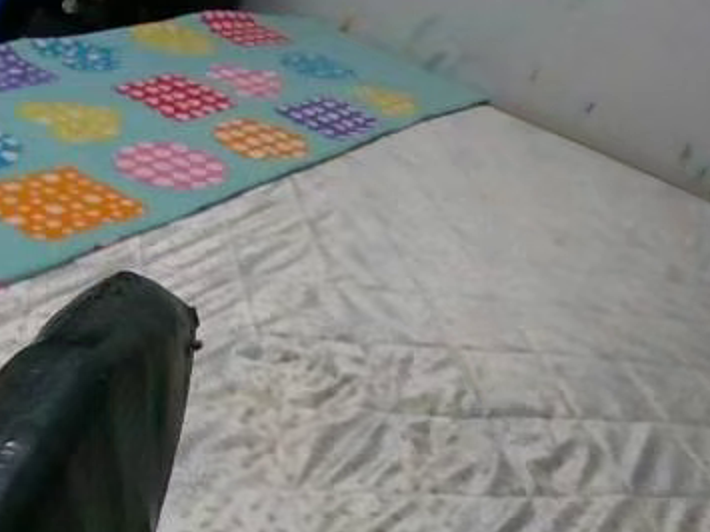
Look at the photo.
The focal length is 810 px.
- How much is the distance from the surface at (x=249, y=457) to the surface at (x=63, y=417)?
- 536mm.
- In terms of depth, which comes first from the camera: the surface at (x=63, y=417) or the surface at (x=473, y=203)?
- The surface at (x=63, y=417).
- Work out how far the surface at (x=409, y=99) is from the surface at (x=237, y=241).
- 617mm.
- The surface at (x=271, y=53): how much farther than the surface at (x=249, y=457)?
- 810mm.
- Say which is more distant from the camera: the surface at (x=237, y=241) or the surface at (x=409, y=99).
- The surface at (x=409, y=99).
